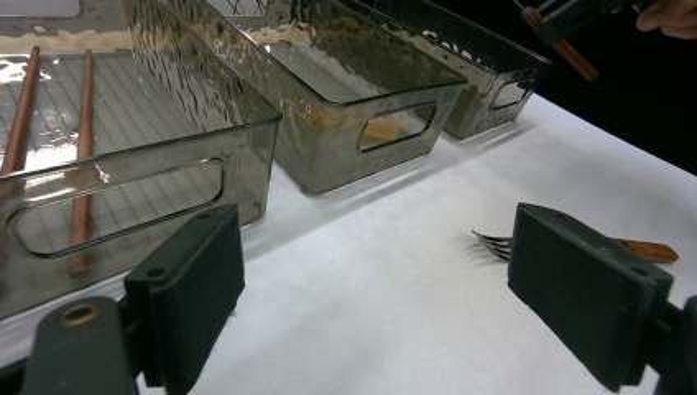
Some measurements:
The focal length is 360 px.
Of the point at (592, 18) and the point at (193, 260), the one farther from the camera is the point at (592, 18).
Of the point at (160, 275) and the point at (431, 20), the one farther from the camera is the point at (431, 20).
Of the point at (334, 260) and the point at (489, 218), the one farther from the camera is the point at (489, 218).
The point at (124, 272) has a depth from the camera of 18.1cm.
